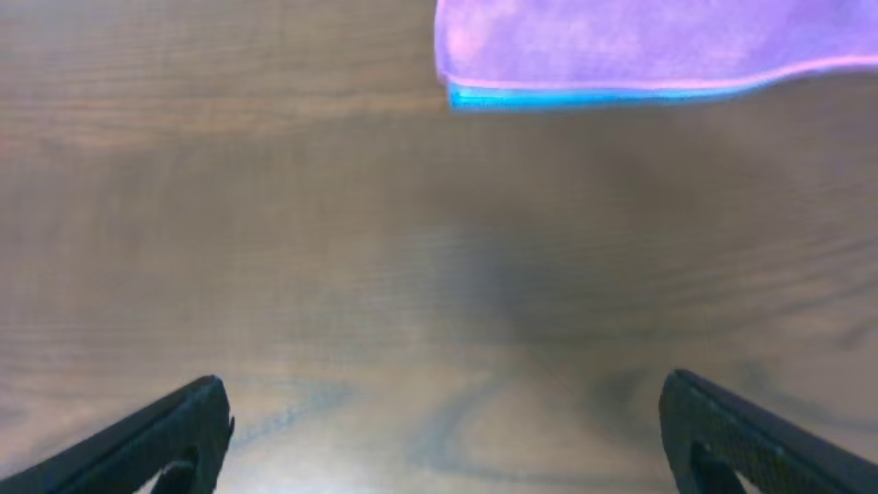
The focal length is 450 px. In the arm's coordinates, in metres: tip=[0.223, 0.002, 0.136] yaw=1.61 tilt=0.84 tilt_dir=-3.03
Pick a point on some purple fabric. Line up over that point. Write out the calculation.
Purple fabric: at (513, 43)
Spot straight below the gripper: (459, 426)
Offset right in the image ≈ 0.042 m
Offset up in the image ≈ 0.245 m
Image right, in the arm's axes = (cos(yaw), sin(yaw)) = (cos(1.61), sin(1.61)) = (-0.039, 0.999)
Image up, in the arm's axes = (-sin(yaw), cos(yaw)) = (-0.999, -0.039)
Move = offset right · image right + offset up · image up = 0.042 · (-0.039, 0.999) + 0.245 · (-0.999, -0.039) = (-0.246, 0.032) m
New position = tip + move = (0.223, 0.002) + (-0.246, 0.032) = (-0.023, 0.034) m
Distance to move = √((-0.246)² + 0.032²) = 0.248 m
Lined up before moving (within 0.02 m)? 0.248 ≥ 0.02, so no
